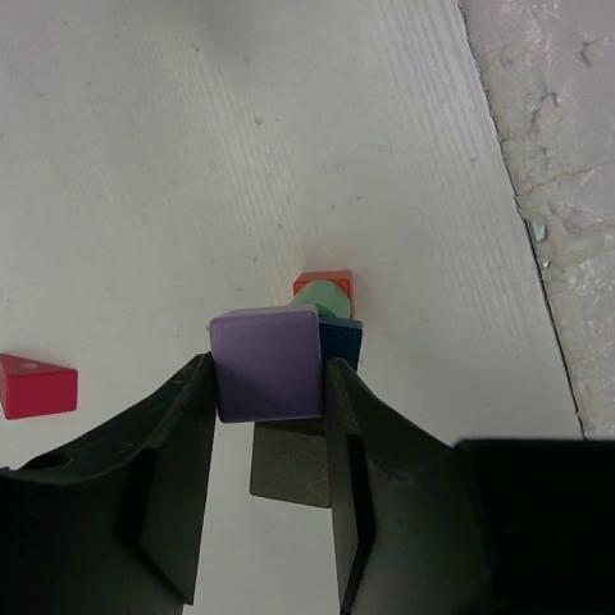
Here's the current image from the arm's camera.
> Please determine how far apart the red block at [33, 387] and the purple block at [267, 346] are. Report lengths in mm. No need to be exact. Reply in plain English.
Straight-line distance, the red block at [33, 387] to the purple block at [267, 346]: 231 mm.
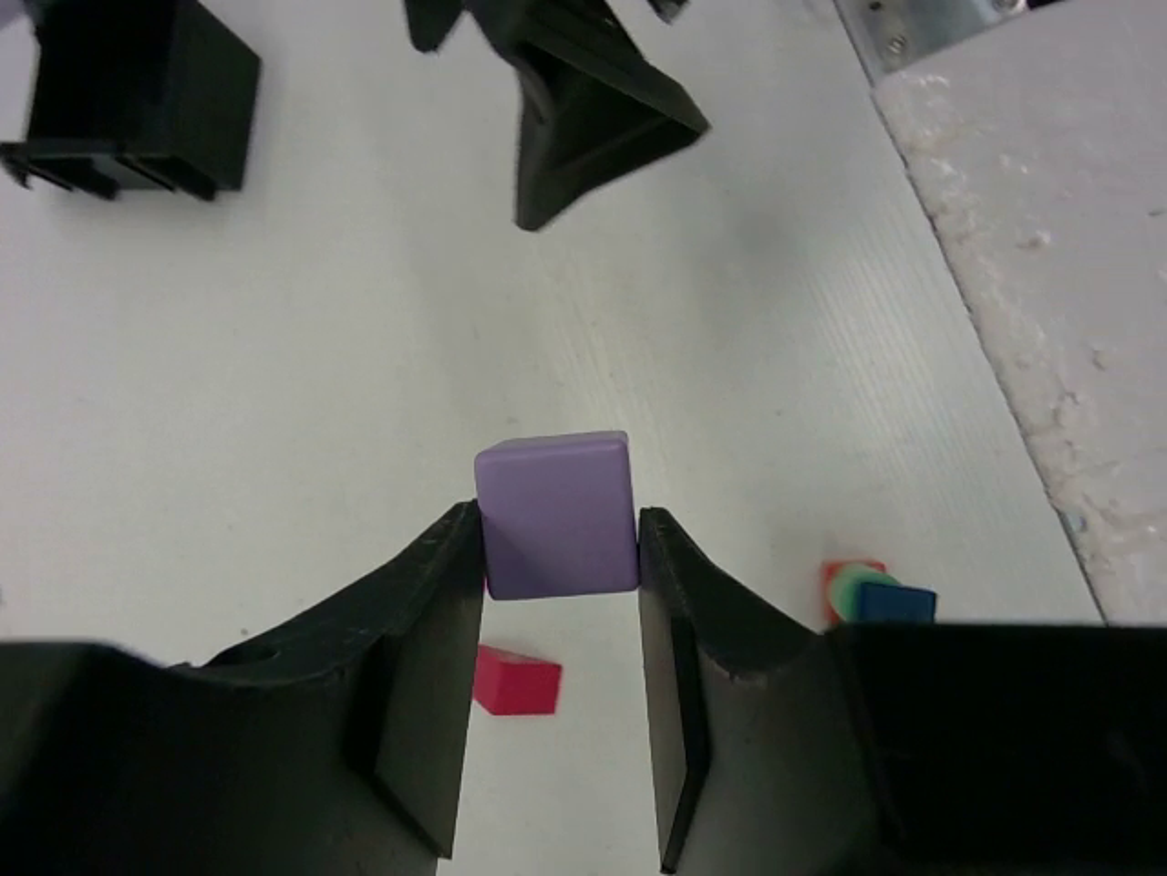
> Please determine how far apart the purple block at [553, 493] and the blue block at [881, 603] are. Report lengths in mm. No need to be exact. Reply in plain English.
Straight-line distance, the purple block at [553, 493] to the blue block at [881, 603]: 199 mm.
